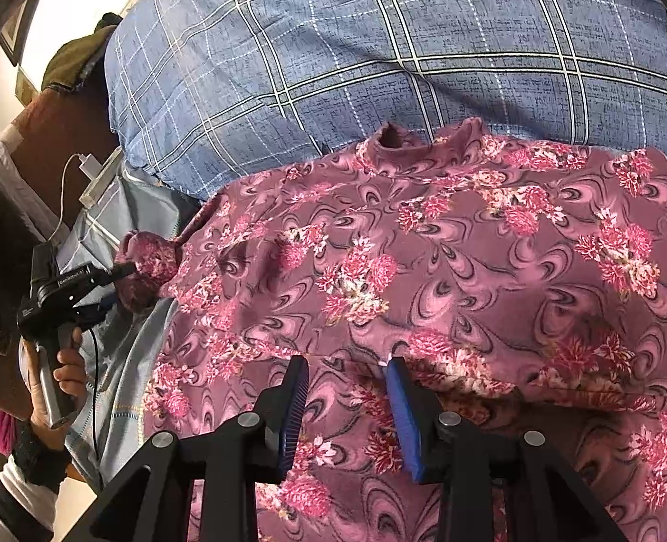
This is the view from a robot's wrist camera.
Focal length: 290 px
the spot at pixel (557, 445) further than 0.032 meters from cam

Yep

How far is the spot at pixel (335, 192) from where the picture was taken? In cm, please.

26.2 centimeters

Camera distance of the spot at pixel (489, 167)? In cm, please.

20.0 centimeters

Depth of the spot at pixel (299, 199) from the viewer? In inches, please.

11.2 inches

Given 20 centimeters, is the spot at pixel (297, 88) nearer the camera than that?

Nope

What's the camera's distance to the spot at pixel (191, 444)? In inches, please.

2.7 inches

